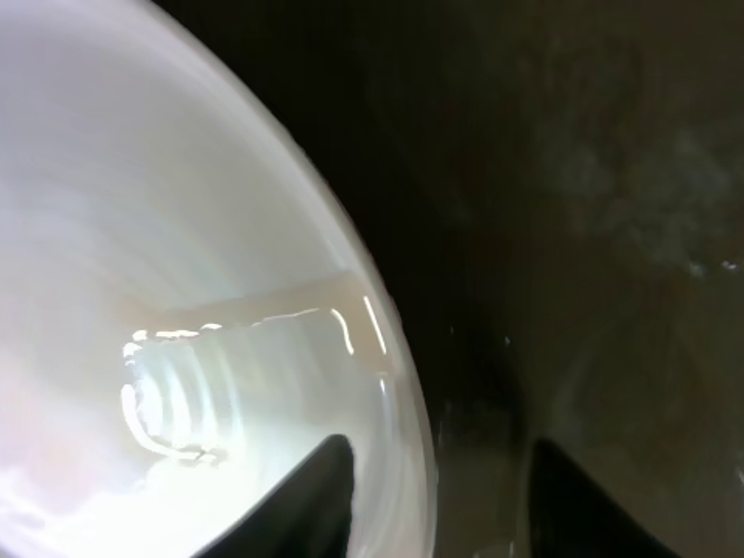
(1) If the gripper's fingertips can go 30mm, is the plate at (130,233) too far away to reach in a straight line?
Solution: Yes.
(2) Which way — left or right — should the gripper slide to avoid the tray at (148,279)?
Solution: Right.
